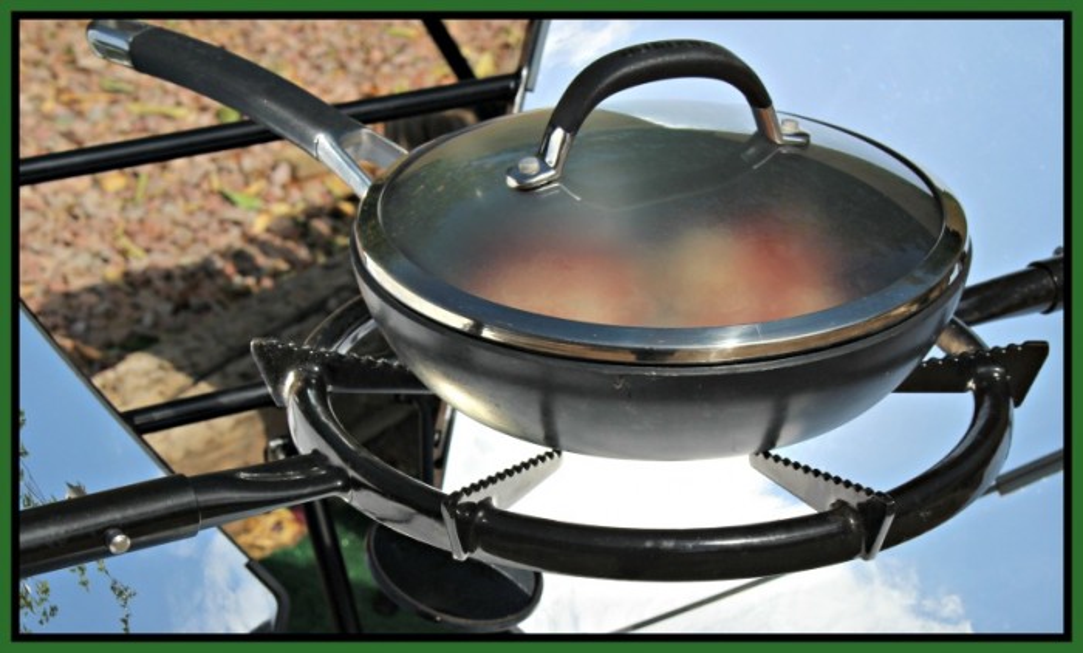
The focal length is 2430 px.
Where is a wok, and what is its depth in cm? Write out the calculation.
Position in the image: (627, 256)
Edge pixels: (95, 45), (942, 324)
Apparent size = √((942 − 95)² + (324 − 45)²) = 892 px
Actual size ≈ 37.4 cm
Depth = focal length × actual size ÷ apparent size = 2430 × 37.4 ÷ 892 = 101.9 cm
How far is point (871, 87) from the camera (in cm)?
155.7
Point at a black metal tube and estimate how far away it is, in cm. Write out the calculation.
Position in the image: (256, 135)
Edge pixels: (19, 172), (515, 84)
Apparent size = √((515 − 19)² + (172 − 84)²) = 504 px
Actual size ≈ 30.3 cm
Depth = focal length × actual size ÷ apparent size = 2430 × 30.3 ÷ 504 = 146.1 cm
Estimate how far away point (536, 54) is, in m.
1.646
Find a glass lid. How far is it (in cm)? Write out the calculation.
Position in the image: (658, 240)
Edge pixels: (356, 235), (964, 240)
Apparent size = √((964 − 356)² + (240 − 235)²) = 608 px
Actual size ≈ 25.6 cm
Depth = focal length × actual size ÷ apparent size = 2430 × 25.6 ÷ 608 = 102.3 cm
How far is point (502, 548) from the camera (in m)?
1.022
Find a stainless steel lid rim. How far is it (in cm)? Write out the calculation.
Position in the image: (644, 336)
Edge pixels: (356, 262), (927, 304)
Apparent size = √((927 − 356)² + (304 − 262)²) = 573 px
Actual size ≈ 23.2 cm
Depth = focal length × actual size ÷ apparent size = 2430 × 23.2 ÷ 573 = 98.4 cm
